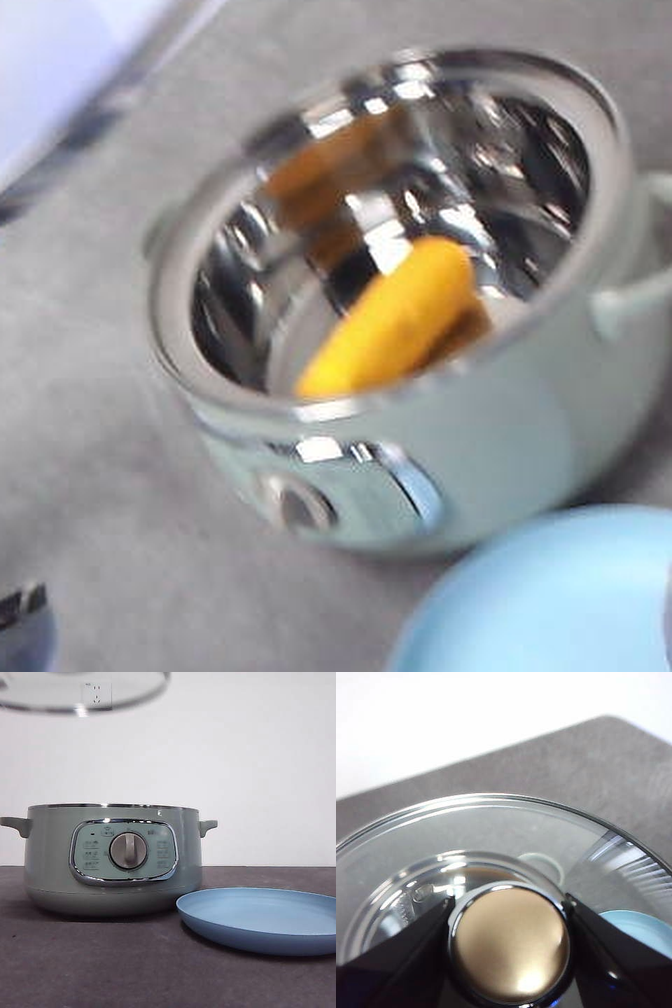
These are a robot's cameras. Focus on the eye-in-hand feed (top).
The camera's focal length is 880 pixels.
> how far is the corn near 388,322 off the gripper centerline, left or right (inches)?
0.5 inches right
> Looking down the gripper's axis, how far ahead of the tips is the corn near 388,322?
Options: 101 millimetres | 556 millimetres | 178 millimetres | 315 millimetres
315 millimetres
